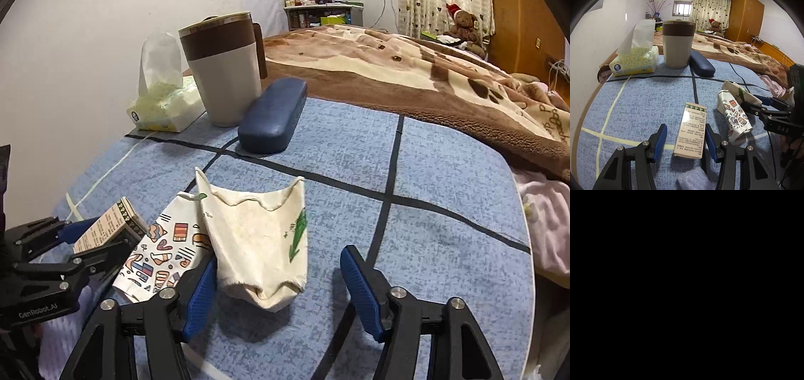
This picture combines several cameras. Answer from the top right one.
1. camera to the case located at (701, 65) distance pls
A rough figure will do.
around 21 cm
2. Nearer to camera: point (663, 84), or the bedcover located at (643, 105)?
the bedcover located at (643, 105)
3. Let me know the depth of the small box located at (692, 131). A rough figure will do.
around 10 cm
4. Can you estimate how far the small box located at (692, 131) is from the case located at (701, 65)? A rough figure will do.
around 18 cm
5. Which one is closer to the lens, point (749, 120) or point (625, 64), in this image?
point (749, 120)
